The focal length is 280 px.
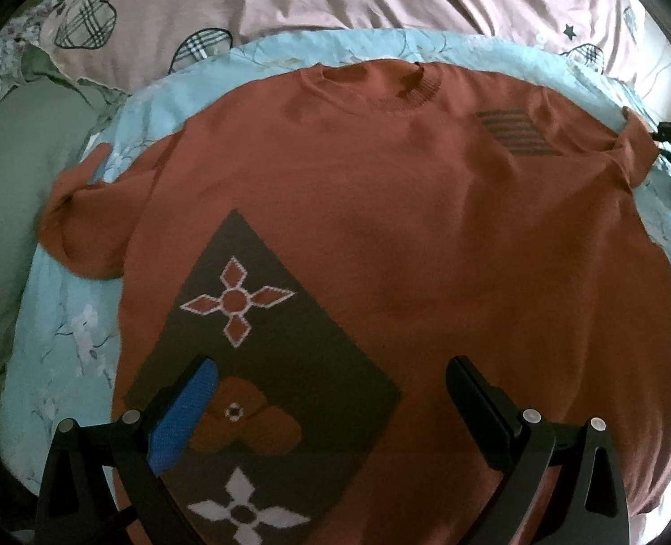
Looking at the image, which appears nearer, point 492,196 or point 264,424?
point 264,424

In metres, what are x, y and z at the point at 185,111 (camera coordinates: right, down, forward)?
(-0.197, -0.216, 0.282)

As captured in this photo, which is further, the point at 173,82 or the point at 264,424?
the point at 173,82

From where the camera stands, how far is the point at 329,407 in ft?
0.433

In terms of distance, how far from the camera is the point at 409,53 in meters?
0.305

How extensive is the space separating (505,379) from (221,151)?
0.912ft

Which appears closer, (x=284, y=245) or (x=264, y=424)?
(x=264, y=424)

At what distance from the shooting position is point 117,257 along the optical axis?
191 mm

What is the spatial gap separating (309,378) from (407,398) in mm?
53

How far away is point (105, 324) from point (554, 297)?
1.102 feet

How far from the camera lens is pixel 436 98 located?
0.250m

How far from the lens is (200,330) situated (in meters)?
0.156

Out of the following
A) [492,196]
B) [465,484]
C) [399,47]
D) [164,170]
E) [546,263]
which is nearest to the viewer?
[465,484]

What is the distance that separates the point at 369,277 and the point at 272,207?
0.085 metres

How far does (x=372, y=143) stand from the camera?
224mm

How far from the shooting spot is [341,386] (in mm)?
138

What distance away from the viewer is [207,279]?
0.169 meters

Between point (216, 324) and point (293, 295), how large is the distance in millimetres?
53

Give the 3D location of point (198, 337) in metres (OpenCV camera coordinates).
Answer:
(-0.086, 0.041, 0.155)

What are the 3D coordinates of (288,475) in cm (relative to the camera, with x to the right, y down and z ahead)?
(-2.4, 10.4, 11.3)

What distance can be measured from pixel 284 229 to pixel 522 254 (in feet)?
0.547

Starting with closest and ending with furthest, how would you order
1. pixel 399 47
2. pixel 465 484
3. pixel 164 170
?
pixel 465 484
pixel 164 170
pixel 399 47

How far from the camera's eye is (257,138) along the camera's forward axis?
0.229 meters
